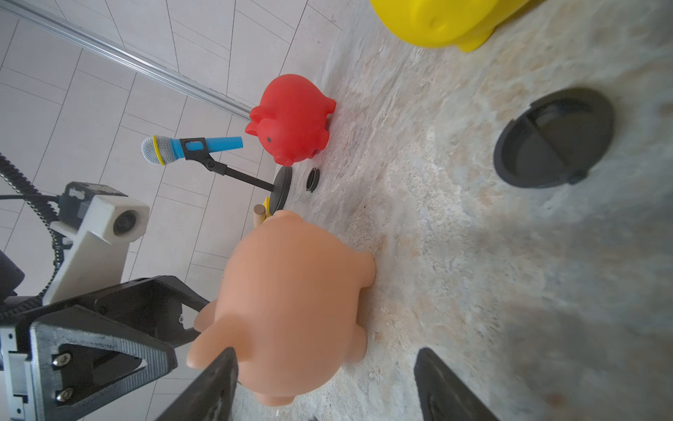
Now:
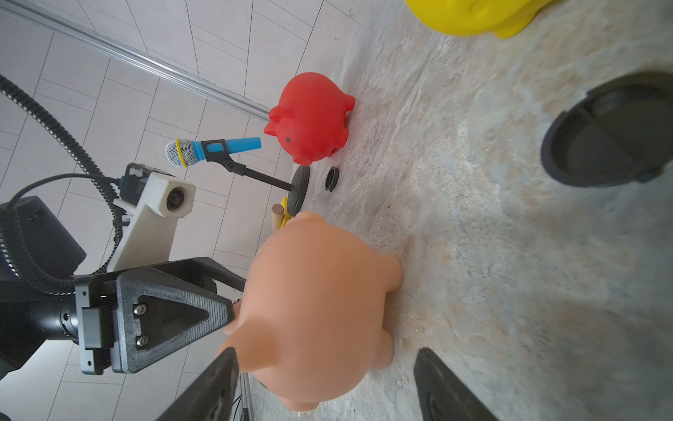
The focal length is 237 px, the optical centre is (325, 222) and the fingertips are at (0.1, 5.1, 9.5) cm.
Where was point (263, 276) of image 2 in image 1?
[239, 273]
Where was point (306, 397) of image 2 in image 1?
[281, 391]
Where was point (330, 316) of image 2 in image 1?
[305, 311]
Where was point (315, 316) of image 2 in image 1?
[290, 311]
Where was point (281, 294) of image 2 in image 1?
[258, 290]
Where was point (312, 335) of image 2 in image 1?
[287, 330]
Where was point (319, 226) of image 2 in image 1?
[296, 224]
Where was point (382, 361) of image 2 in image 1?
[356, 355]
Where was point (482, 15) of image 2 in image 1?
[442, 30]
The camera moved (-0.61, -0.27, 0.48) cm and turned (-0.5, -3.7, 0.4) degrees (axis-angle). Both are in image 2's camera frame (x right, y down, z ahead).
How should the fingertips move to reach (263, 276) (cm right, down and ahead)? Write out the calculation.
Same point in image 1: (239, 273)
Lens distortion: small
Corrected for the turn = (239, 273) rotated by (0.5, 3.7, -0.4) degrees = (256, 270)
Shift in x = 256 − 263 = -7 px, too small to triangulate
Estimated depth ≈ 14.8 cm
Right of the camera ≈ -3.9 cm
Down from the camera ≈ 3.1 cm
Offset = (right, down, depth) − fingertips = (-3.9, 3.1, 14.8) − (0.1, 5.1, 9.5) = (-4.0, -2.0, 5.3) cm
Between the fingers? no
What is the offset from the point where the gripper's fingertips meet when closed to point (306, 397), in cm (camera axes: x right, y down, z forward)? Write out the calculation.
Same point in image 1: (281, 391)
Lens distortion: small
Corrected for the turn = (281, 391) rotated by (0.5, 3.7, -0.4) degrees = (298, 387)
Shift in y = 387 − 397 = -10 px
Pixels from centre = 387 − 222 = 165 px
Depth = (focal length × move down − pixels from centre × move ahead) / shift = (237 × (-0.27) − 165 × 0.48) / (-10) = (-63.99 − 79.2) / (-10) = -143.19 / (-10) = 14.3 cm
Right of the camera ≈ -1.1 cm
Down from the camera ≈ 9.8 cm
Offset = (right, down, depth) − fingertips = (-1.1, 9.8, 14.3) − (0.1, 5.1, 9.5) = (-1.2, 4.7, 4.8) cm
Between the fingers? no
